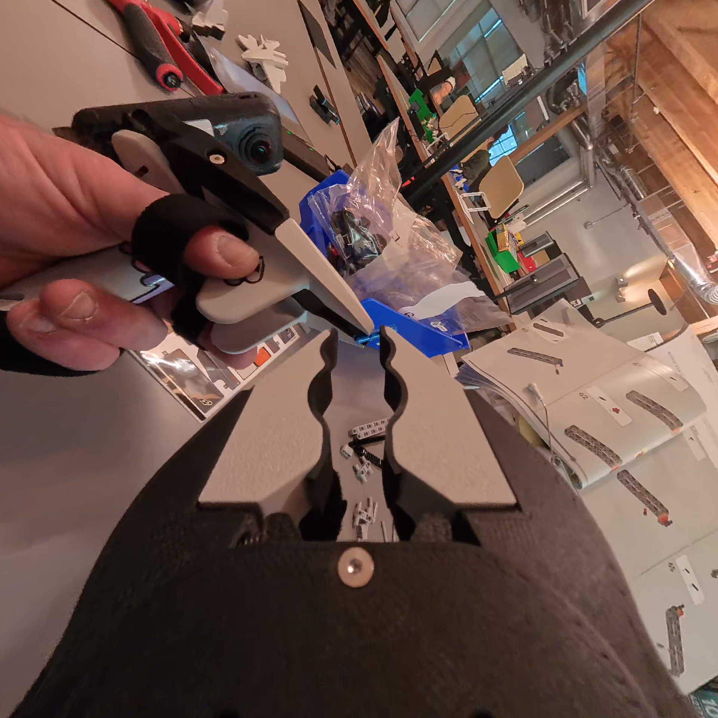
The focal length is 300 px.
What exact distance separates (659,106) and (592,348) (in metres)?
6.769

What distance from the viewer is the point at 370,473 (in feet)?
1.213

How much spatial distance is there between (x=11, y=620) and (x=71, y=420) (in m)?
0.101

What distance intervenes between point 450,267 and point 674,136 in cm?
739.7

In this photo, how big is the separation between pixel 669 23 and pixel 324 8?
4.144 meters

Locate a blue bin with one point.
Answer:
(412,334)

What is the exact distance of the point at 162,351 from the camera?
0.249 meters

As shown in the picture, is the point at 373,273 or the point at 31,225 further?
the point at 373,273

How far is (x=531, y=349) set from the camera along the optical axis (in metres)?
0.447

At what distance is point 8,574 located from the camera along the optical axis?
0.502 ft

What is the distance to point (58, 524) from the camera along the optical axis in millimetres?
172

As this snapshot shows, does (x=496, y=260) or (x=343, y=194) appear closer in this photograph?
(x=343, y=194)

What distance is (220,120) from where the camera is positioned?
0.589 ft

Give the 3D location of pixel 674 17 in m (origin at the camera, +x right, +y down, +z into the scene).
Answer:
(3.627, -3.919, 3.460)

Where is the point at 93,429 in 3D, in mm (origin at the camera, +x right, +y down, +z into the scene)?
(-175, 47, 199)

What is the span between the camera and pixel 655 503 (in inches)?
14.04

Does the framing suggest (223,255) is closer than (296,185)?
Yes

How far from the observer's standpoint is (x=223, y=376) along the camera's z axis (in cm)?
28.1
